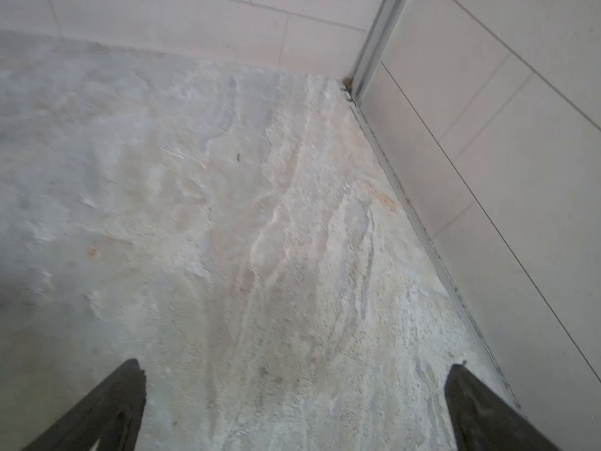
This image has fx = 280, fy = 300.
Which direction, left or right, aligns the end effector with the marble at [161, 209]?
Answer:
left
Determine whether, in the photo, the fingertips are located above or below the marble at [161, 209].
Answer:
below
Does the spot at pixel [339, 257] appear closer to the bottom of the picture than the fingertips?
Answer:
no
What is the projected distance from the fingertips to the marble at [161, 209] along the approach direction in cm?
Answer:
17.9
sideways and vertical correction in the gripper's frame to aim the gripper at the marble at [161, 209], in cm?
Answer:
left by 13.5, down by 2.6
